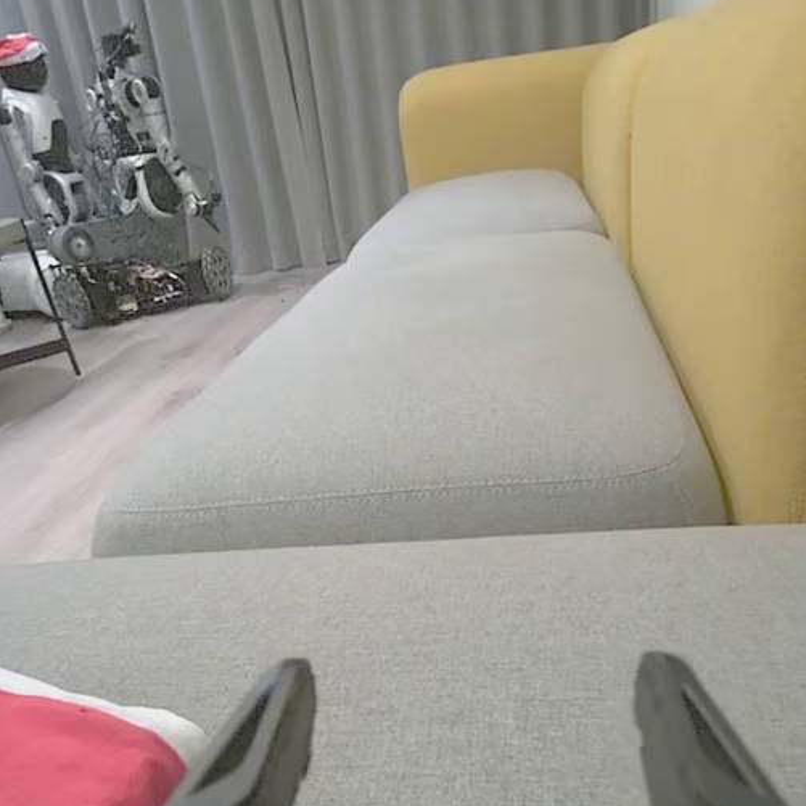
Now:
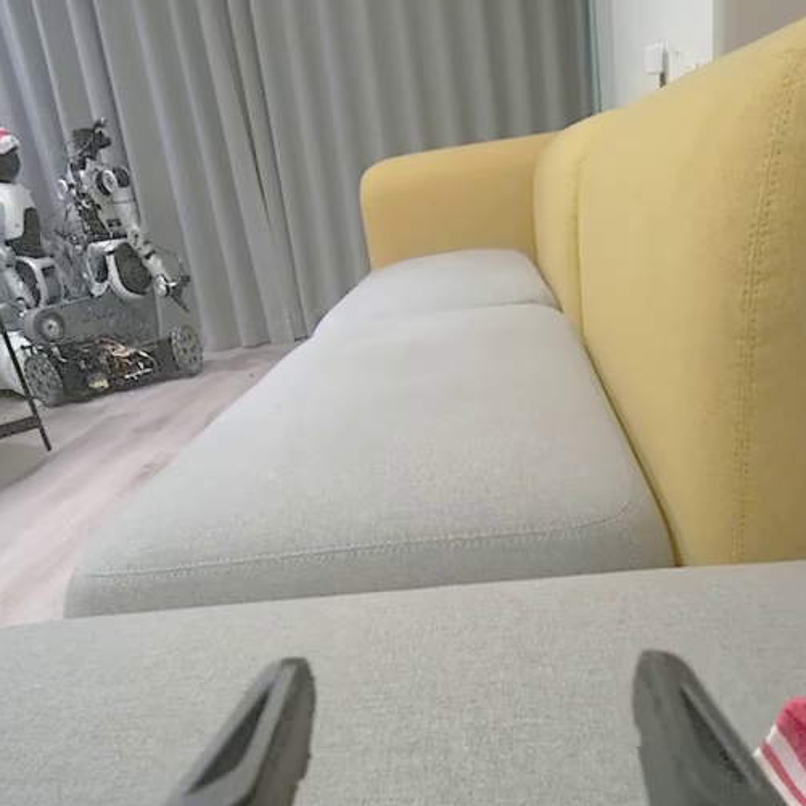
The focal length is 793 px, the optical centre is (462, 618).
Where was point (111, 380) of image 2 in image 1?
[140, 303]
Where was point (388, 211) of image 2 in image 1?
[427, 127]
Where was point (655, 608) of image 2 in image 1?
[715, 572]
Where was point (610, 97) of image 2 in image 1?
[667, 4]
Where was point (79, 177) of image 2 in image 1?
[108, 87]
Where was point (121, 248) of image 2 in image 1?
[150, 164]
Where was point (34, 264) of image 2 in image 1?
[62, 180]
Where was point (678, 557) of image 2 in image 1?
[730, 510]
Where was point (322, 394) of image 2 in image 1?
[358, 324]
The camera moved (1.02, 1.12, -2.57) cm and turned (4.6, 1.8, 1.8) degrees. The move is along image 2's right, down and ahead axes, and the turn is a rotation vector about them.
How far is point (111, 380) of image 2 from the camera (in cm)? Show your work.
In image 1: (140, 303)
Lens distortion: small
Without the rotation = (140, 303) rotated by (-4.6, -1.8, -1.8) degrees = (111, 381)
Disparity in y = 381 - 380 = 1 px, too small to triangulate
Depth ~ 321.2 cm
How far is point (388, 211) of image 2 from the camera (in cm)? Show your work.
In image 1: (427, 127)
Lens distortion: small
Without the rotation = (427, 127) rotated by (-4.6, -1.8, -1.8) degrees = (390, 212)
Disparity in x = 390 - 388 = 2 px, too small to triangulate
Depth ~ 276.7 cm
